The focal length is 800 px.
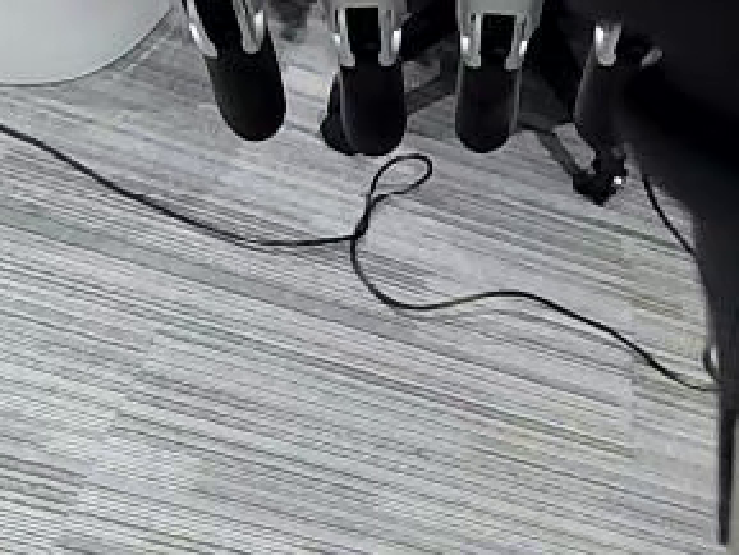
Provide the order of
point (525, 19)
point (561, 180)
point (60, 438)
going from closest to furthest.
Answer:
point (525, 19)
point (60, 438)
point (561, 180)

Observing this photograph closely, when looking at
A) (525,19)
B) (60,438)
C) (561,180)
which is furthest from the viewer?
(561,180)

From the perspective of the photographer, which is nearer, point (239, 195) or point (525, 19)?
point (525, 19)

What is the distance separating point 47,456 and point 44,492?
29mm

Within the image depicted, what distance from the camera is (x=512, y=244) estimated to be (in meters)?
0.88

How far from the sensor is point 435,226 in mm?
874

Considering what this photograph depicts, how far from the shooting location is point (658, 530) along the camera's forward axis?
2.304 feet

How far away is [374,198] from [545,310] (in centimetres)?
22.4

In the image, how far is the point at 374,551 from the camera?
0.65 m

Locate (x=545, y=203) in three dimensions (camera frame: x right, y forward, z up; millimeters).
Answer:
(206, 923, 87)

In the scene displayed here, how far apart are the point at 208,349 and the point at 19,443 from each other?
16.3 centimetres

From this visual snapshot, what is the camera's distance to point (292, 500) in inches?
26.30

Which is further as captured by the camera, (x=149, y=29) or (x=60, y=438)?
(x=149, y=29)

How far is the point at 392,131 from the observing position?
0.576ft

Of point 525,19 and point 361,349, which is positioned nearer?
point 525,19

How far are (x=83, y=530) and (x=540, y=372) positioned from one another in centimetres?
42.4

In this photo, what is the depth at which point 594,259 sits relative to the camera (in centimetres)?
88.5

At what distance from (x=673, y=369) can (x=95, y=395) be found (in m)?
0.56

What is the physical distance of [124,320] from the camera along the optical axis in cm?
74.3

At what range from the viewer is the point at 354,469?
69.3cm

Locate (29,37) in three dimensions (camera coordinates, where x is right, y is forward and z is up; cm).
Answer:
(-34.0, 87.3, 24.2)

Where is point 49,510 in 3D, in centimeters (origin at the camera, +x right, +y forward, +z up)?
(-23.7, 63.4, -17.6)

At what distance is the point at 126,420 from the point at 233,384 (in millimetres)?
90
